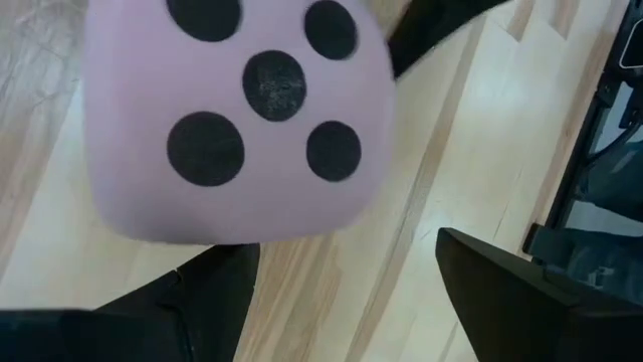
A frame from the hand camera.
(1) Guess how far point (158, 156) is from the lens. Measure in centimeters.
Solution: 7.5 cm, roughly.
(2) camera to point (372, 127) distance pls
Measure in centimeters.
Solution: Its depth is about 9.6 cm.
(3) Quick one: depth of point (336, 48)? Measure in centimeters.
Solution: Approximately 8.9 cm.
(4) How far does point (104, 39) lie from the point of view of this shot? Measure in centimeters.
Solution: Looks like 6.8 cm.
(5) How much further away from here is point (72, 19) than point (296, 18)? Measure in centimeters.
Solution: Close to 4.4 cm.
(6) Find the distance between point (100, 163) and the camera. Measure in centimeters.
Solution: Its depth is about 7.3 cm.
(7) So how far is point (100, 163) from point (336, 48)? Measure in centimeters.
Solution: Around 6.5 cm, point to point.
